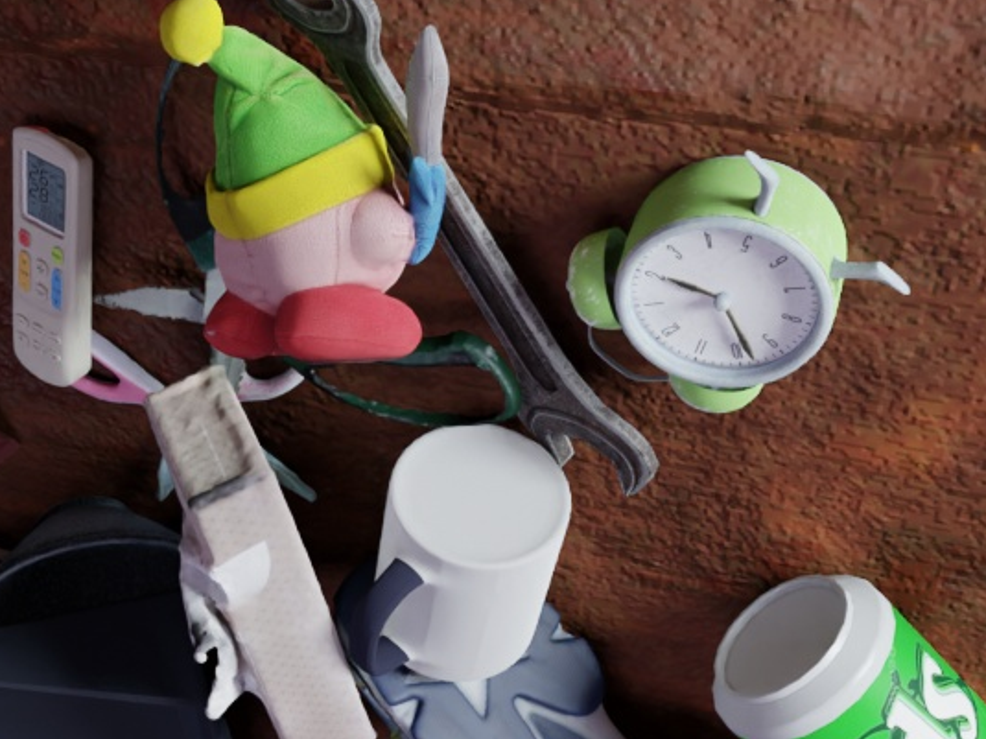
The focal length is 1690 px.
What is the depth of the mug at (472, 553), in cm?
76.3
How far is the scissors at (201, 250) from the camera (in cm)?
71.4
